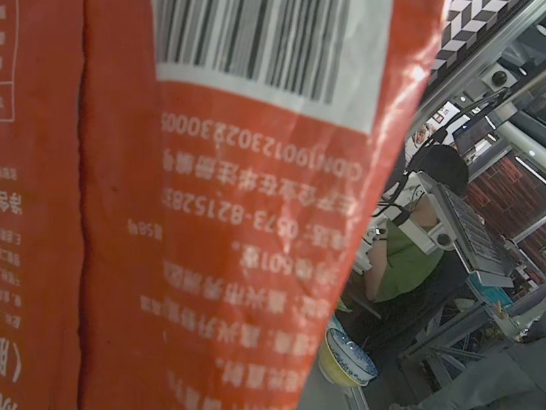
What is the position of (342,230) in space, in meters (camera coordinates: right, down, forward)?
(0.011, 0.004, 0.078)

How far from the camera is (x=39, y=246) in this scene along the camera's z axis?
0.098 m

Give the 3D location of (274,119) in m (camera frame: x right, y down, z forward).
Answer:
(0.000, -0.012, 0.069)

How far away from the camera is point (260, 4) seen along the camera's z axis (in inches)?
2.60

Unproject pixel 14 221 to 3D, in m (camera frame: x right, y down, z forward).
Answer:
(-0.063, 0.004, 0.098)

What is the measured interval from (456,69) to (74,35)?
778mm

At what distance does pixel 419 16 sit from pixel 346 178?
0.085ft

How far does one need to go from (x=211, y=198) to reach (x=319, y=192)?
0.018 meters

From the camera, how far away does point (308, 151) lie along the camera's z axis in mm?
72

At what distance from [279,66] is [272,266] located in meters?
0.029

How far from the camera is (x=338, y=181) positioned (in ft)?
0.248

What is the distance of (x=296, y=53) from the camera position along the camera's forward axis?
0.224ft

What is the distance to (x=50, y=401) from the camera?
0.100 metres

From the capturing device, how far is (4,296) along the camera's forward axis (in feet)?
0.335

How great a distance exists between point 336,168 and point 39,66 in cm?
6.8

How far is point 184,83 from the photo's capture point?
67 mm

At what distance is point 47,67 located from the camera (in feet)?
0.293
